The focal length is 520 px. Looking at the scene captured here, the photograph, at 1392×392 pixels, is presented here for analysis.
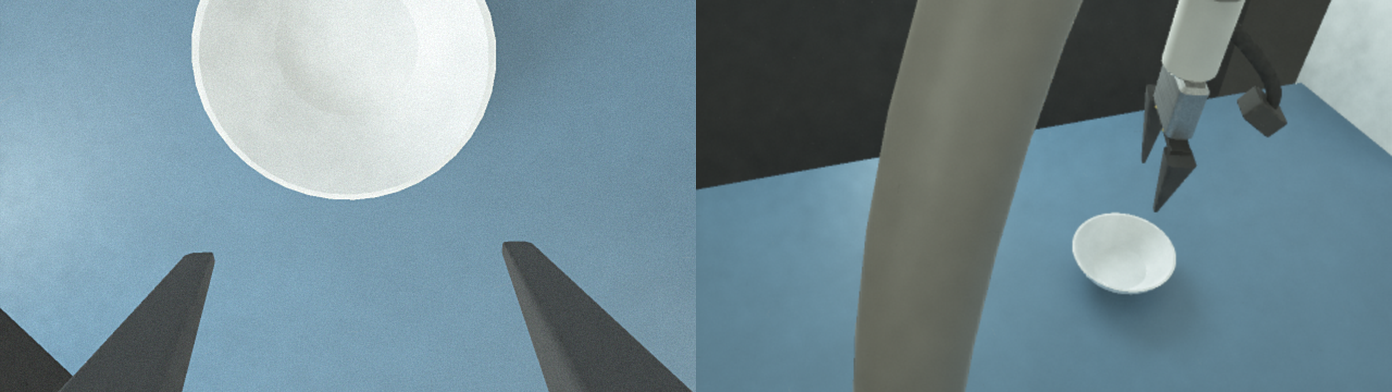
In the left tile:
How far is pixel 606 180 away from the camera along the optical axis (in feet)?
0.921

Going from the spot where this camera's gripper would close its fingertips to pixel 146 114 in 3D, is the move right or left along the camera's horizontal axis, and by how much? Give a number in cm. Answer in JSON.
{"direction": "left", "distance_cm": 10.7}

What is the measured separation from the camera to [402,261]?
321 millimetres

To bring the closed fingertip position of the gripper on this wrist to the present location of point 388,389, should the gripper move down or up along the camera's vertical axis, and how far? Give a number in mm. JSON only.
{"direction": "down", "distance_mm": 134}

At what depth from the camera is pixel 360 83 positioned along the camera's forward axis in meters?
0.252

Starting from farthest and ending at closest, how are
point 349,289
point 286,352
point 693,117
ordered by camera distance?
1. point 286,352
2. point 349,289
3. point 693,117

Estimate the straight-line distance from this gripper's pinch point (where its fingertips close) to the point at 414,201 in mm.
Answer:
179

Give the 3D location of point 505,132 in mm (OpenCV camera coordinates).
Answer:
(81, -32, 268)

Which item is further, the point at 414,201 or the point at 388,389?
the point at 388,389

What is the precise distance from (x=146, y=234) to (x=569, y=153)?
0.248m

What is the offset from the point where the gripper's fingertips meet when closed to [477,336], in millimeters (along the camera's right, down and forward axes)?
(87, 83, 237)

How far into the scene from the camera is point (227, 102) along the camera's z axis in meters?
0.236

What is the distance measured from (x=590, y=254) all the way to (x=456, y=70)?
0.154m

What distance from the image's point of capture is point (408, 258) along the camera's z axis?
12.56 inches

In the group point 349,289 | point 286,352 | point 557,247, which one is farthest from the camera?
point 286,352

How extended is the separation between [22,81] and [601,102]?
0.290m

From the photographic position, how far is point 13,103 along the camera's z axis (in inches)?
10.71

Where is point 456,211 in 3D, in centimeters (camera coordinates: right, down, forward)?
(6.2, 0.9, 29.8)

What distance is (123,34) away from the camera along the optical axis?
248 mm

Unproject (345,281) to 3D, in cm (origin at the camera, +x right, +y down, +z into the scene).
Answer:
(-0.2, 5.5, 33.3)

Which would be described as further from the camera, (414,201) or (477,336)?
(477,336)

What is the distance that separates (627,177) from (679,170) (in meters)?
0.025

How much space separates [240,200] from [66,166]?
9.9cm

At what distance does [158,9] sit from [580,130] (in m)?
0.214

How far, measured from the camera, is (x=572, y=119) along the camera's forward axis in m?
0.262

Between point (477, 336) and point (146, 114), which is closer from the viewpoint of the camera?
point (146, 114)

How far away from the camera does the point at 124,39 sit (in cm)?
24.9
